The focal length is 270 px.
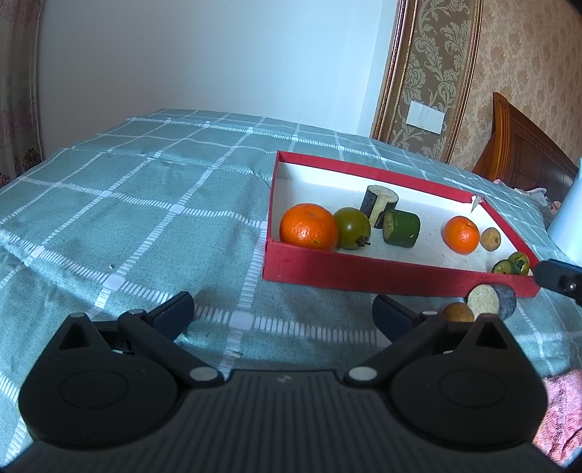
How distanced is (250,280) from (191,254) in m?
0.050

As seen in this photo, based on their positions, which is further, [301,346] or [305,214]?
[305,214]

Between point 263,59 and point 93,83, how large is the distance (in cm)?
58.7

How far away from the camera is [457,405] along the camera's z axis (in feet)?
0.137

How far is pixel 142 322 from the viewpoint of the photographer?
3.29 inches

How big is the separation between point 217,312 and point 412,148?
0.966m

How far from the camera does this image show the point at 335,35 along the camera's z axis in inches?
27.95

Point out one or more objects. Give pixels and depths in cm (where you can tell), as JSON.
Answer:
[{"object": "dark cut cylinder", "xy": [491, 300], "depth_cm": 15.2}, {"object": "pink towel", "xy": [560, 415]}, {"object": "small brown round fruit", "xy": [457, 312], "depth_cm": 15.3}, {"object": "teal checked bedcover", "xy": [127, 218], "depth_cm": 21.4}]

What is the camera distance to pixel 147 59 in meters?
0.661

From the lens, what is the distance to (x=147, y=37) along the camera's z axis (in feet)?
2.021

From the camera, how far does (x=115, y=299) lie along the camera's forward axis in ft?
0.464

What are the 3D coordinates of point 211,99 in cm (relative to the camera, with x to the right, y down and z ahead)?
(-23.2, -42.3, 78.2)

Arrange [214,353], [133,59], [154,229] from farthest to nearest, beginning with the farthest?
1. [133,59]
2. [154,229]
3. [214,353]

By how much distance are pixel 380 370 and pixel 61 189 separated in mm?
341

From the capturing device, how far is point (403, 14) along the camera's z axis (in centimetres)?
59.6

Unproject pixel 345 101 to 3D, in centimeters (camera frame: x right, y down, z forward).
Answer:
(21.6, -44.4, 84.7)

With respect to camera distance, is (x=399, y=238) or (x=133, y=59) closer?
(x=399, y=238)

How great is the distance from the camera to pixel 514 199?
1.856 ft
